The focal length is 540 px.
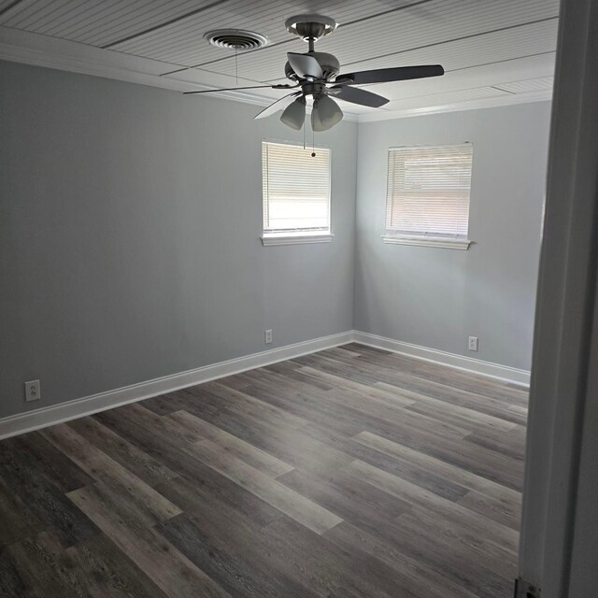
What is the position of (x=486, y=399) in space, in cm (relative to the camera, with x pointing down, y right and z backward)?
(81, 152, -437)

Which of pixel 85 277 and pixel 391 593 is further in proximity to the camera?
pixel 85 277

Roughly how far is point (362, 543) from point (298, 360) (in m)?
2.90

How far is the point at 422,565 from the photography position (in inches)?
93.6

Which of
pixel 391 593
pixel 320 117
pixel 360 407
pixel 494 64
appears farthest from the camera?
pixel 360 407

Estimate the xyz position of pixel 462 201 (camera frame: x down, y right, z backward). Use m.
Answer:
(-0.89, 1.49, -4.92)

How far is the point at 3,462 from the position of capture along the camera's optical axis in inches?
127

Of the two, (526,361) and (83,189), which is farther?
(526,361)

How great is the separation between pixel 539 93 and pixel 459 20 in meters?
1.99

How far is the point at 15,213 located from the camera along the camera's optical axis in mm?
3455

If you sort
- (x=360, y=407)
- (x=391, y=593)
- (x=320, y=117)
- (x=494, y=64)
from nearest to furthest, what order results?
(x=391, y=593) → (x=320, y=117) → (x=494, y=64) → (x=360, y=407)

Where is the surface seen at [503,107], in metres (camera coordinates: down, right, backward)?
(-1.60, 1.71, -4.53)

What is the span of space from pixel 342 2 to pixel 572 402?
95.4 inches

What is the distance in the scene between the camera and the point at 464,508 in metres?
2.82

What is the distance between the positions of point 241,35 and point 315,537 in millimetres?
2594

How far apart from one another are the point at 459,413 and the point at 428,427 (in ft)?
1.31

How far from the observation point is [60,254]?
3.68 meters

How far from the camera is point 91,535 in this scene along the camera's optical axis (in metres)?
2.56

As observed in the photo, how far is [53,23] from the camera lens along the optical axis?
2.79 m

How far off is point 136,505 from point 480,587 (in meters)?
1.70

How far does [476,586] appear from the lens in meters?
2.25

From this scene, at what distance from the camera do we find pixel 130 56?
343 cm

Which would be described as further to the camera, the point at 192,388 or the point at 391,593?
the point at 192,388
